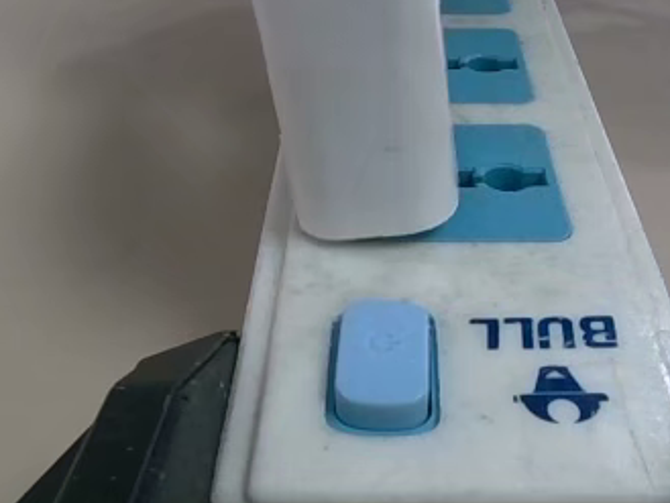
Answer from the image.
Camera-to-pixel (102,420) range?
about 77 mm
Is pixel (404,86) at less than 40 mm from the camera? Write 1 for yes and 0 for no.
0
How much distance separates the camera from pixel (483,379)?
about 92 mm
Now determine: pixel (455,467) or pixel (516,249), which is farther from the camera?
pixel (516,249)
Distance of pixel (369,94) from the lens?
about 93 mm
